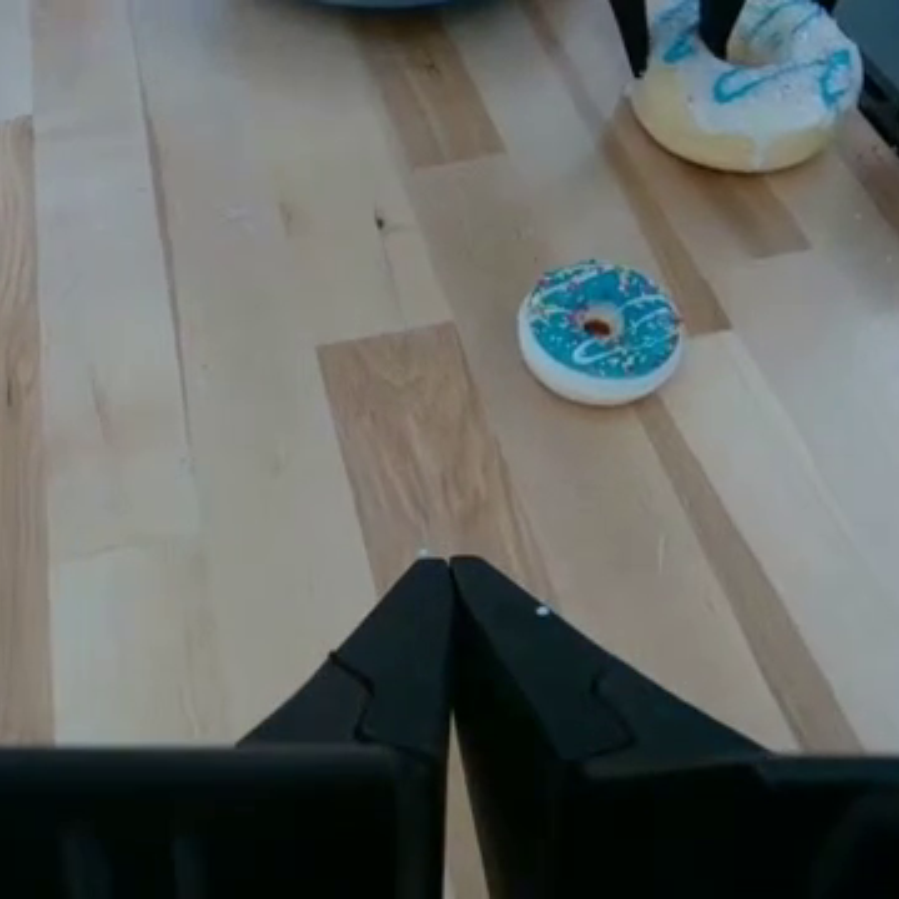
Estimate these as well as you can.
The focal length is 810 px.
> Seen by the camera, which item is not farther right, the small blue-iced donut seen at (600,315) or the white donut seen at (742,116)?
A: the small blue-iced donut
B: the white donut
A
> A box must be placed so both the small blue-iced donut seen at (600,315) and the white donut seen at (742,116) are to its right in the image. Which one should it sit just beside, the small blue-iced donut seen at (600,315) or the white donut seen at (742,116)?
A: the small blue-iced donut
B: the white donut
A
